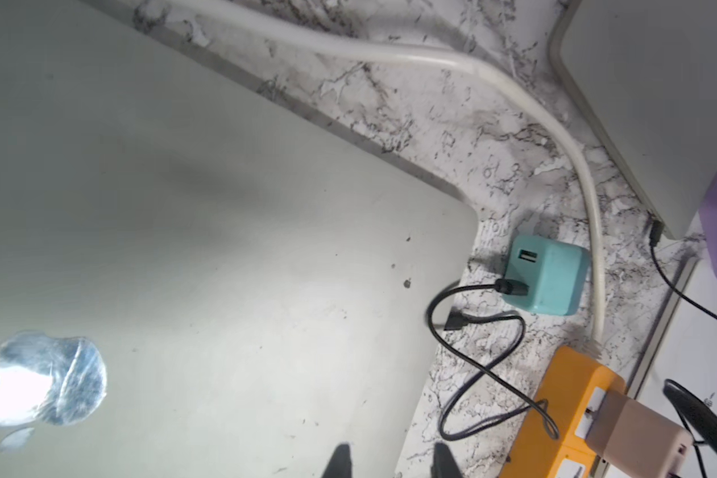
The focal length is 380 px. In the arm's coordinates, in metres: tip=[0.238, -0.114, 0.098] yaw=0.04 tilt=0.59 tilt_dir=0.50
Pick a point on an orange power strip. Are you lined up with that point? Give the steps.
Orange power strip: at (548, 466)
Spot straight below the gripper: (291, 343)
Gap right in the image: about 0.155 m
Gap up in the image: about -0.110 m
Image right, in the arm's axes = (cos(yaw), sin(yaw)) = (cos(0.04), sin(0.04)) = (0.999, 0.040)
Image up, in the arm's axes = (-sin(yaw), cos(yaw)) = (-0.040, 0.999)
Move = gap right * image right + gap up * image up = 0.155 * (0.999, 0.040) + (-0.110) * (-0.040, 0.999) = (0.159, -0.104) m
Target = tip + move = (0.238, -0.114) + (0.159, -0.104) = (0.397, -0.218) m
Distance to move = sqrt(0.159^2 + (-0.104)^2) = 0.190 m
Lined up (within 0.02 m)? 0.190 >= 0.02, so no
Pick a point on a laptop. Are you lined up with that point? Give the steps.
Laptop: at (669, 25)
Spot straight below the gripper: (291, 343)
Gap right in the image: about 0.249 m
Gap up in the image: about 0.145 m
Image right, in the arm's axes = (cos(yaw), sin(yaw)) = (cos(0.04), sin(0.04)) = (0.999, 0.040)
Image up, in the arm's axes = (-sin(yaw), cos(yaw)) = (-0.040, 0.999)
Move = gap right * image right + gap up * image up = 0.249 * (0.999, 0.040) + 0.145 * (-0.040, 0.999) = (0.243, 0.155) m
Target = tip + move = (0.238, -0.114) + (0.243, 0.155) = (0.481, 0.041) m
Distance to move = sqrt(0.243^2 + 0.155^2) = 0.288 m
Lined up (within 0.02 m)? 0.288 >= 0.02, so no
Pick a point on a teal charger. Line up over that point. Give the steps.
Teal charger: at (548, 265)
Spot straight below the gripper: (291, 343)
Gap right in the image: about 0.136 m
Gap up in the image: about 0.017 m
Image right, in the arm's axes = (cos(yaw), sin(yaw)) = (cos(0.04), sin(0.04)) = (0.999, 0.040)
Image up, in the arm's axes = (-sin(yaw), cos(yaw)) = (-0.040, 0.999)
Move = gap right * image right + gap up * image up = 0.136 * (0.999, 0.040) + 0.017 * (-0.040, 0.999) = (0.135, 0.022) m
Target = tip + move = (0.238, -0.114) + (0.135, 0.022) = (0.373, -0.092) m
Distance to move = sqrt(0.135^2 + 0.022^2) = 0.137 m
Already lined up (within 0.02 m)? 0.137 >= 0.02, so no
